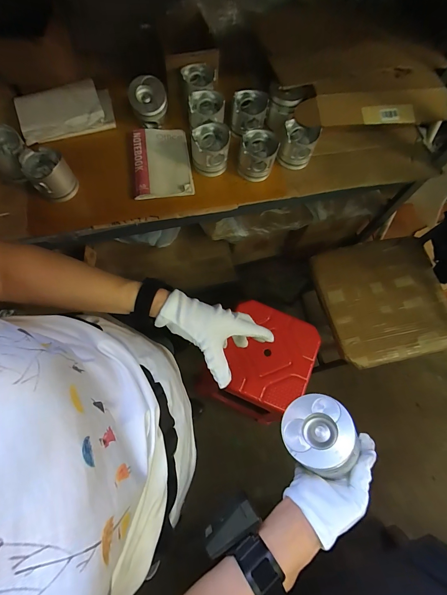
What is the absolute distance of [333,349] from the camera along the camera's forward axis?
129.9 cm

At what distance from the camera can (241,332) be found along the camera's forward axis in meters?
0.40

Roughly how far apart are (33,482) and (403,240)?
43.43 inches

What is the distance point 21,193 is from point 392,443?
160.5cm

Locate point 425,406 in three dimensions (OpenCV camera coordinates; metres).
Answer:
(0.872, 0.473, 1.252)

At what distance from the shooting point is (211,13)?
825 mm

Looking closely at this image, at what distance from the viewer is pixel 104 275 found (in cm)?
35.7

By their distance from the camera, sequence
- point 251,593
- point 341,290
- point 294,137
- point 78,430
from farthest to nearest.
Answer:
point 341,290
point 294,137
point 251,593
point 78,430

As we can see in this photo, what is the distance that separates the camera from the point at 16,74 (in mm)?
662

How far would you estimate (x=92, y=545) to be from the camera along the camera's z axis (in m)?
0.17

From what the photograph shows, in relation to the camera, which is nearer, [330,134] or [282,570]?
[282,570]

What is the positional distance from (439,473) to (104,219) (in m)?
1.51

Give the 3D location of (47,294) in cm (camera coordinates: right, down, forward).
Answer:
(-20.4, -0.3, 33.1)

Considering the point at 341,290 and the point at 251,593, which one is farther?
the point at 341,290

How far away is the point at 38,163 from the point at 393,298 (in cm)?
102.4

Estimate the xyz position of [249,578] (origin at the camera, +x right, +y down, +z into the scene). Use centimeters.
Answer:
(2.7, 29.4, 30.1)

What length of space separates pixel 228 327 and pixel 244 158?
463mm

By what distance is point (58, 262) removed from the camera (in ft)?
1.09

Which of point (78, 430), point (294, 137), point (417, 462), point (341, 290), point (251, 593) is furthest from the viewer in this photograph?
point (417, 462)

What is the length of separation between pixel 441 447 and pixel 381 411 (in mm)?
243

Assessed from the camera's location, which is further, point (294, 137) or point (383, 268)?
point (383, 268)

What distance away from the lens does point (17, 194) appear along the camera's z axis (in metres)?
0.71

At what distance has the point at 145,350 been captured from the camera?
0.39 m
